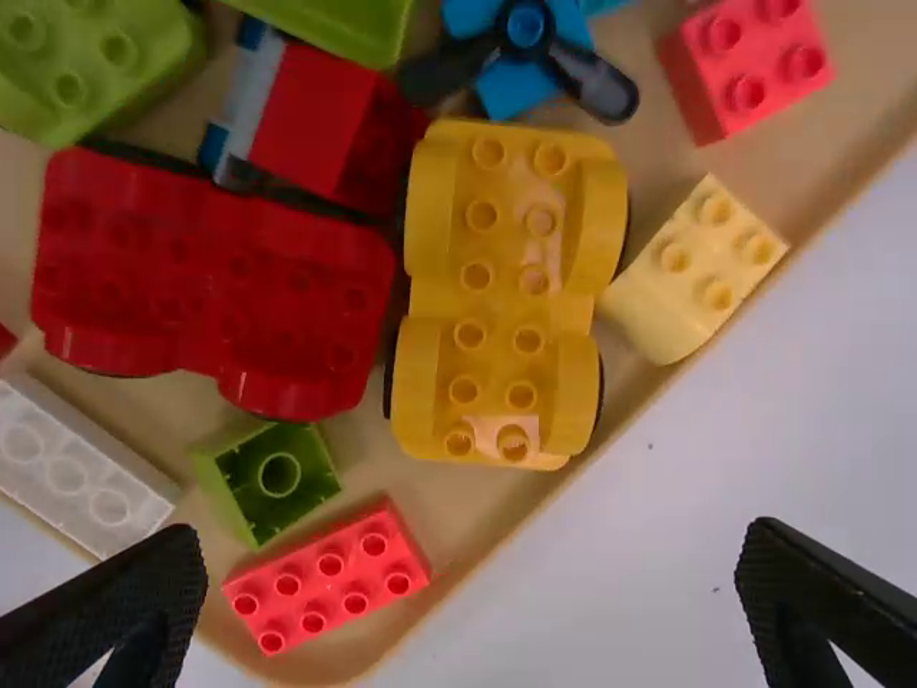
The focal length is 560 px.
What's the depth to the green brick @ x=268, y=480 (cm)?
17.1 cm
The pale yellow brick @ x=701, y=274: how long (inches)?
1.9 in
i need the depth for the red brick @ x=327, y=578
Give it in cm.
18.3 cm
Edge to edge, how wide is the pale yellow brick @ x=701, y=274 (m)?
0.030 m
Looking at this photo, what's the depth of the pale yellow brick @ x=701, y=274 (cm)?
15.3 cm
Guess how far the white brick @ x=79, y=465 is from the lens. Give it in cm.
17.3 cm
